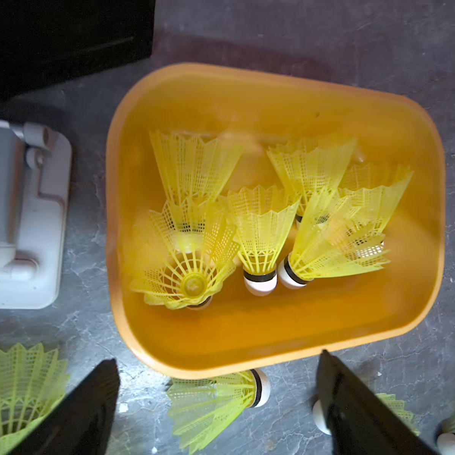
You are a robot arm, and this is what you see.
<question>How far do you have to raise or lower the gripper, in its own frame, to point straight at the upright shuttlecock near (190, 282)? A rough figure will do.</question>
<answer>2 centimeters down</answer>
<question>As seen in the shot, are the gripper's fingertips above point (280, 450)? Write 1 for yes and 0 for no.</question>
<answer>1</answer>
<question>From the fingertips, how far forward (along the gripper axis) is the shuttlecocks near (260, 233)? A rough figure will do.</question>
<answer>9 centimeters</answer>
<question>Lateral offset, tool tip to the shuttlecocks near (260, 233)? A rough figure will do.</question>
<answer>3 centimeters right</answer>
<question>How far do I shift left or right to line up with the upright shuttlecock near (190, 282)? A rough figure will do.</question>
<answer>2 centimeters left</answer>
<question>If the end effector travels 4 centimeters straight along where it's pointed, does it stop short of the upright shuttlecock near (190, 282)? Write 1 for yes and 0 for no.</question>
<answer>1</answer>
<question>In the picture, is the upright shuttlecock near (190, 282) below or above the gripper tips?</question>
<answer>above</answer>
